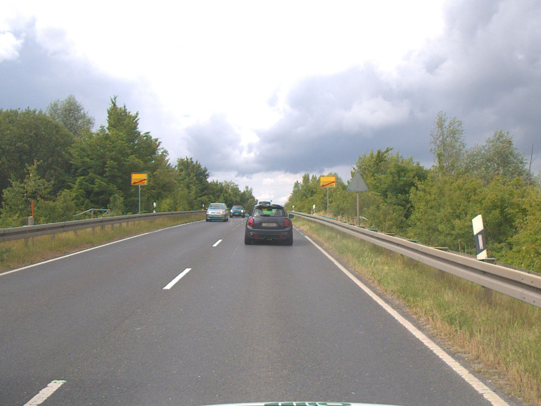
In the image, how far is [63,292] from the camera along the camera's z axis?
9.16m

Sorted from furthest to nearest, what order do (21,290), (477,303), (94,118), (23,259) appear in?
(94,118), (23,259), (21,290), (477,303)

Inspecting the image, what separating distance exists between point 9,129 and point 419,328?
35847 mm

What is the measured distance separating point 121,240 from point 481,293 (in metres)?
15.4

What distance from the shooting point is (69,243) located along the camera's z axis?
16.7m

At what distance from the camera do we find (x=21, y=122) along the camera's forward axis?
3803 cm

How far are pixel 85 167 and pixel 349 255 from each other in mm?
30117

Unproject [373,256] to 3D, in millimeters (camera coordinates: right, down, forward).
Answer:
(2601, 1284, 13806)

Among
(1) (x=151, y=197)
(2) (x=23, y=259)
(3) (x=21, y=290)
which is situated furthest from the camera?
(1) (x=151, y=197)

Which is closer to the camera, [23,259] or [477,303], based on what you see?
[477,303]

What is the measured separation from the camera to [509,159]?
30914 millimetres

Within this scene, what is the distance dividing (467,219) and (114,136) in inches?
1182

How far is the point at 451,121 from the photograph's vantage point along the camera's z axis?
35.1 m

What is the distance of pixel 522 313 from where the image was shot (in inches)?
264

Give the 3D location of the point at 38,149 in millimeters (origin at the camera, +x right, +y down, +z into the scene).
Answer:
(-16225, -3566, 38450)

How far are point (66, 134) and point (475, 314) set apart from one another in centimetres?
4147

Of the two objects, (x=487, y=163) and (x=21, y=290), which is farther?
(x=487, y=163)

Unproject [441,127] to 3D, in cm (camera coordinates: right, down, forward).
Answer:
(1112, -467, 3537)

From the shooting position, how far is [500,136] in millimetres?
31615

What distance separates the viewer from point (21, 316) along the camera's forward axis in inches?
286

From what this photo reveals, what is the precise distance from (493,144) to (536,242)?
2372 centimetres

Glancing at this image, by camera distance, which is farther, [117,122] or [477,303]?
[117,122]

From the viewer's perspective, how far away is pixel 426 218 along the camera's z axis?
47.7 ft
